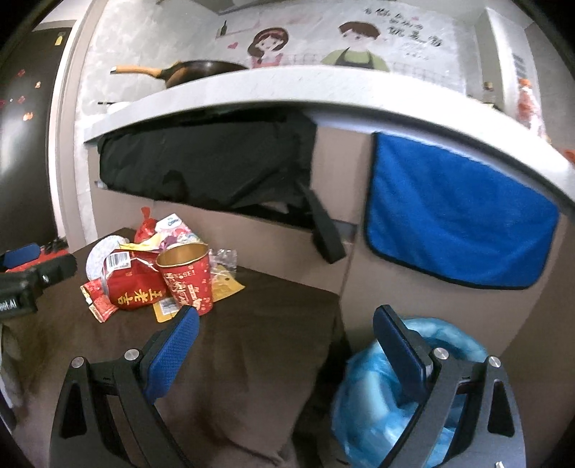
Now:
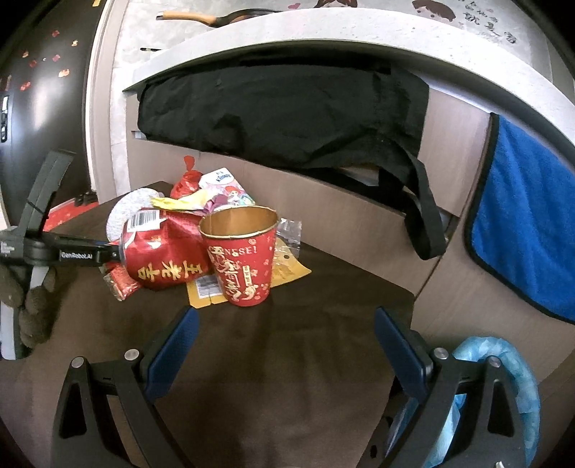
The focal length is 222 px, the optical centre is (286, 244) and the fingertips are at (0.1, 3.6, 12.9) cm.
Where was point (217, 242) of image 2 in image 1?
[168, 270]
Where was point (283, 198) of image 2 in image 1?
[221, 234]
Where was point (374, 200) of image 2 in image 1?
[289, 224]
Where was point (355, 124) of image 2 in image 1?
[264, 168]
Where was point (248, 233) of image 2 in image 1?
[188, 261]
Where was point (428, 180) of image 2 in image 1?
[321, 202]
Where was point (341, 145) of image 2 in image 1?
[255, 186]
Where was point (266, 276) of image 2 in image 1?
[206, 292]
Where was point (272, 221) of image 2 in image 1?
[205, 251]
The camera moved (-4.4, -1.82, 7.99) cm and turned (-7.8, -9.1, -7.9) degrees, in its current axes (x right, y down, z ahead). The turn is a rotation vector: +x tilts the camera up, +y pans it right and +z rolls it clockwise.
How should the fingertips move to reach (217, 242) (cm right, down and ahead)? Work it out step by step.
In image 1: (168, 270)
Lens distortion: too large to triangulate
Estimated depth: about 16.9 cm
Right of the camera: about -5.4 cm
Down from the camera: about -0.1 cm
Offset = (right, down, depth) - fingertips = (-5.4, -0.1, 16.9) - (0.1, 3.6, 12.9) = (-5.5, -3.7, 4.0) cm
Between the fingers? no
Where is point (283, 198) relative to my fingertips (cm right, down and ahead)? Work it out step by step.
In image 1: (221, 234)
Lens distortion: too large to triangulate
Estimated depth: about 32.3 cm
Right of the camera = (x - centre x) * depth / focal length = (283 - 286) * 32.3 / 222 = -0.4 cm
Down from the camera = (y - centre y) * depth / focal length = (198 - 244) * 32.3 / 222 = -6.7 cm
Offset = (right, down, depth) - fingertips = (-0.4, -6.7, 32.3) - (0.1, 3.6, 12.9) = (-0.5, -10.3, 19.4) cm
Between the fingers? no
